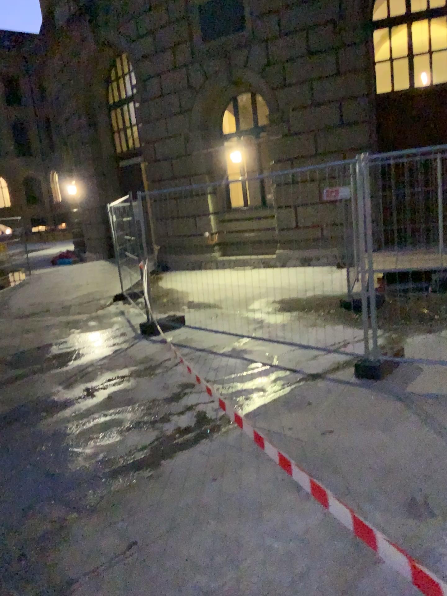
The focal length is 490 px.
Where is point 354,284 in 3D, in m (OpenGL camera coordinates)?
(1.24, 0.07, -4.65)

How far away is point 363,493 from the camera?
2.72 meters

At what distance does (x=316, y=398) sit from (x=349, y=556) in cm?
183

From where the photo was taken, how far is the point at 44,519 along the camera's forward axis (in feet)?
9.06

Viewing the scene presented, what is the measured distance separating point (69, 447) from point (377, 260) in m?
2.94

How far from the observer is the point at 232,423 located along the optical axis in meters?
3.77

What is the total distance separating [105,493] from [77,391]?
1891mm

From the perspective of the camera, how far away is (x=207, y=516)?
8.73ft

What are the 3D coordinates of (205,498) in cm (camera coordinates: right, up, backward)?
(-10, -118, -283)

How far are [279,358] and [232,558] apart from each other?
2.77 m

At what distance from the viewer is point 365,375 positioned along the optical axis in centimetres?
436

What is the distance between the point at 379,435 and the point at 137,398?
2122mm

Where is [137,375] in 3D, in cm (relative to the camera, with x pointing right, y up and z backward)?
(-86, -84, -498)

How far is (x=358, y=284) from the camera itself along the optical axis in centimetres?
455

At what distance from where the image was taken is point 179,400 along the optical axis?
429 centimetres

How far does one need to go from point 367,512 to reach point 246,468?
814mm

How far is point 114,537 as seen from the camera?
8.41 feet

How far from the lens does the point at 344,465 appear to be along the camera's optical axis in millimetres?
3002
